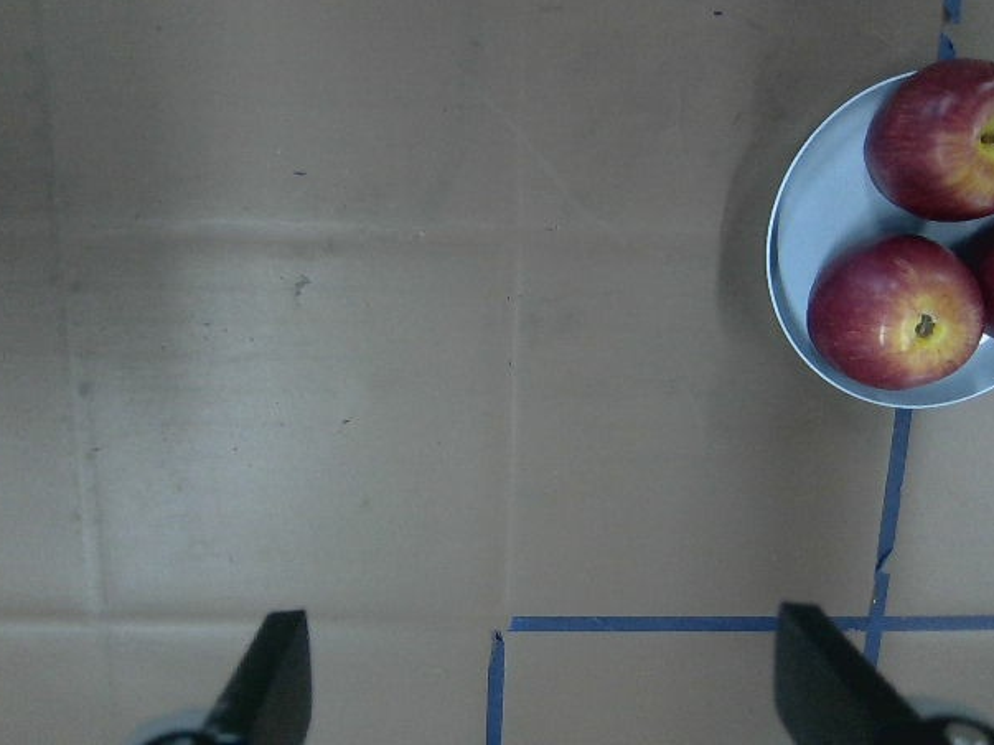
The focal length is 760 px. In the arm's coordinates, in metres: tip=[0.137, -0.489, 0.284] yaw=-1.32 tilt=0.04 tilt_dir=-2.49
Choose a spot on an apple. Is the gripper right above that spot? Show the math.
Apple: pixel (933, 152)
Spot straight below the gripper: (496, 386)
Offset right in the image ~ 0.207 m
Offset up in the image ~ 0.122 m
Image right, in the arm's axes = (cos(yaw), sin(yaw)) = (cos(-1.32), sin(-1.32)) = (0.248, -0.969)
Image up, in the arm's axes = (-sin(yaw), cos(yaw)) = (0.969, 0.248)
Move = offset right * image right + offset up * image up = 0.207 * (0.248, -0.969) + 0.122 * (0.969, 0.248) = (0.170, -0.170) m
Target = tip + move = (0.137, -0.489) + (0.170, -0.170) = (0.307, -0.659) m
Length of the move = sqrt(0.170**2 + (-0.170)**2) = 0.240 m
Lined up (within 0.02 m)? 0.240 >= 0.02, so no
